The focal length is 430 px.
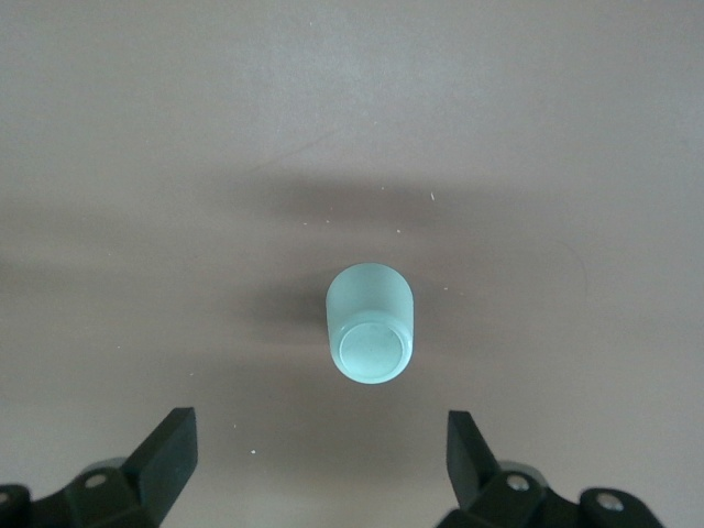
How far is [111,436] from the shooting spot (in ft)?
1.36

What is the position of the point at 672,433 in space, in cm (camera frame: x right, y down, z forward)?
(30.7, 16.2, 40.7)

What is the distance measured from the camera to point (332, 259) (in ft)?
1.17

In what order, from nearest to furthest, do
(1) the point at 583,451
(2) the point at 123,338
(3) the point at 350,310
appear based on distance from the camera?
1. (3) the point at 350,310
2. (2) the point at 123,338
3. (1) the point at 583,451

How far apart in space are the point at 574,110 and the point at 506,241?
110 millimetres

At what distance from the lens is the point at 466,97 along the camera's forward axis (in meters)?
0.32

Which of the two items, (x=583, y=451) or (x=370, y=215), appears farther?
(x=583, y=451)

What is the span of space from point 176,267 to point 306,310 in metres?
0.12

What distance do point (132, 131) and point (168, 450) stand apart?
0.28 m

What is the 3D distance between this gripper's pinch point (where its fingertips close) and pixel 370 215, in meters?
0.21

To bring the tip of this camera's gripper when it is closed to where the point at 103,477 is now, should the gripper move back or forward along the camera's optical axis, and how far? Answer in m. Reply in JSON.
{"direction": "back", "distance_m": 0.050}

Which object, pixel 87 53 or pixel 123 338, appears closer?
pixel 87 53

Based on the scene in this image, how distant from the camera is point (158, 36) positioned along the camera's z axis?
1.012 feet

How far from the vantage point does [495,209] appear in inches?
13.51

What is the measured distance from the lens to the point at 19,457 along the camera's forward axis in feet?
1.39

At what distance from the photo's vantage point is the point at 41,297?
371 millimetres

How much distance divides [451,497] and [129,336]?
353 millimetres

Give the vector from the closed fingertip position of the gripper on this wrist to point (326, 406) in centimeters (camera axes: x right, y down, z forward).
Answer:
(-1.6, 7.3, 23.8)

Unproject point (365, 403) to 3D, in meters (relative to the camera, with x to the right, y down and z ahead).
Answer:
(0.010, 0.129, 0.400)

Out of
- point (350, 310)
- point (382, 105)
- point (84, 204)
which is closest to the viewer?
point (350, 310)

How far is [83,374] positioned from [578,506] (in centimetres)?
42.7

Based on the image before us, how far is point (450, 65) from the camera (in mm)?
312

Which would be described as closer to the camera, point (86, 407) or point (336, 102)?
point (336, 102)

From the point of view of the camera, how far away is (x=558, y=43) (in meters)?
0.31

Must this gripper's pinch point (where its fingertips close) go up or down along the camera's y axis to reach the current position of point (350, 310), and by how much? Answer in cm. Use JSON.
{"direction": "up", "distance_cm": 2.9}

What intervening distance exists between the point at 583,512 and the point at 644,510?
1.3 cm

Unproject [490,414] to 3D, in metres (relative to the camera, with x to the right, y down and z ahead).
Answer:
(0.128, 0.141, 0.402)
